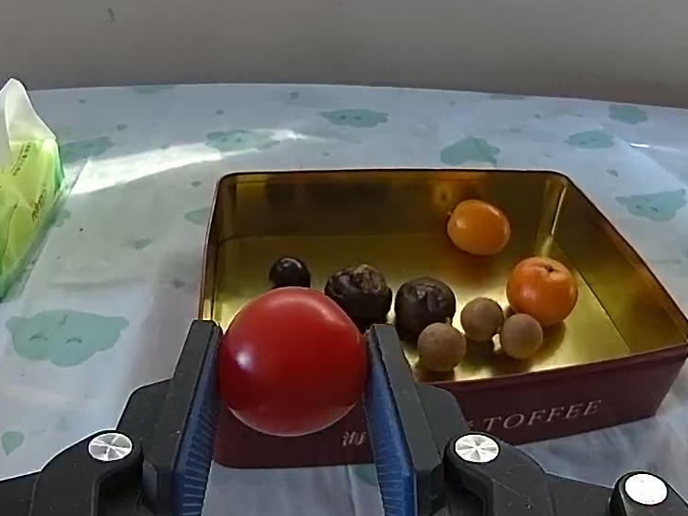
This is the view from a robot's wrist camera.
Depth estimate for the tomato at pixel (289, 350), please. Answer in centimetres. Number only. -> 10.5
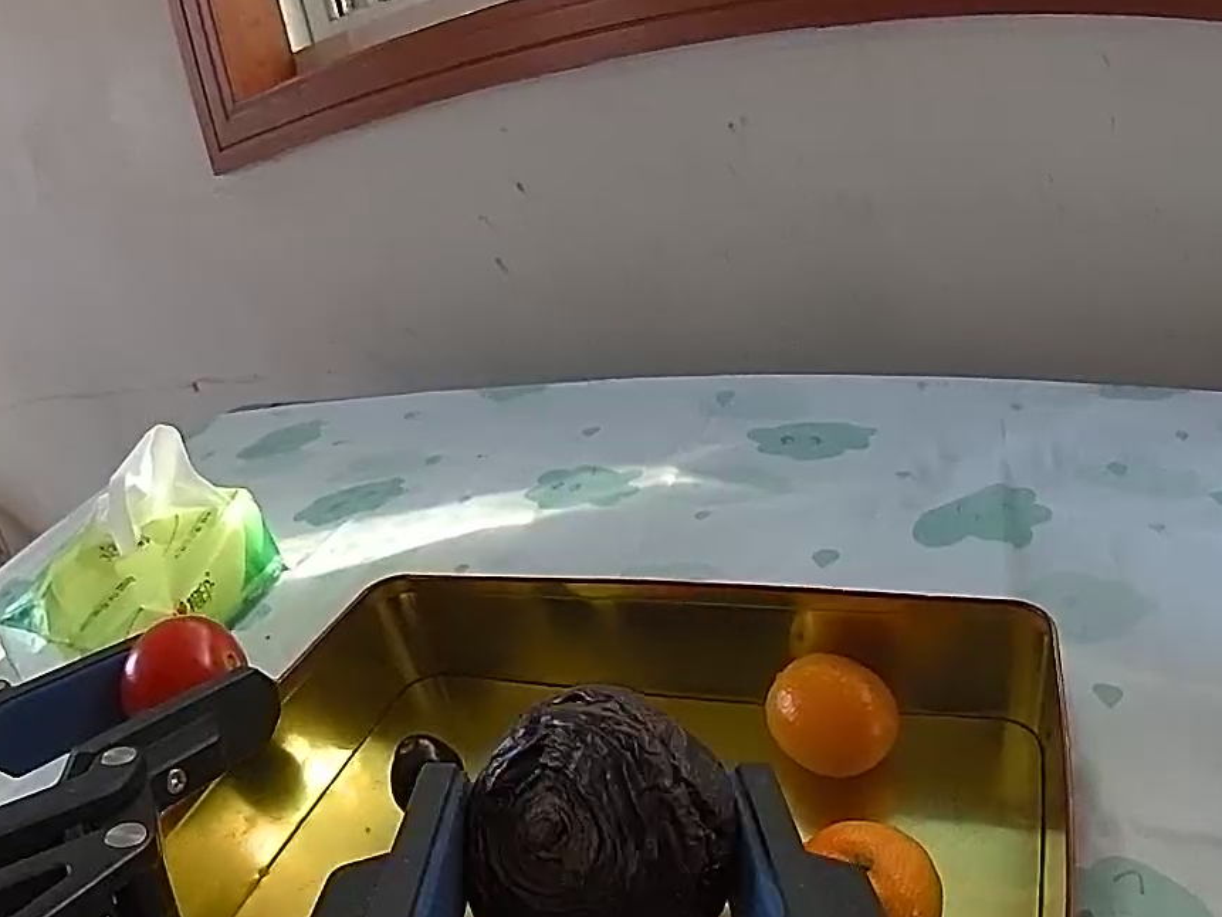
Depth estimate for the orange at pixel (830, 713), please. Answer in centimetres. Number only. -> 24.4
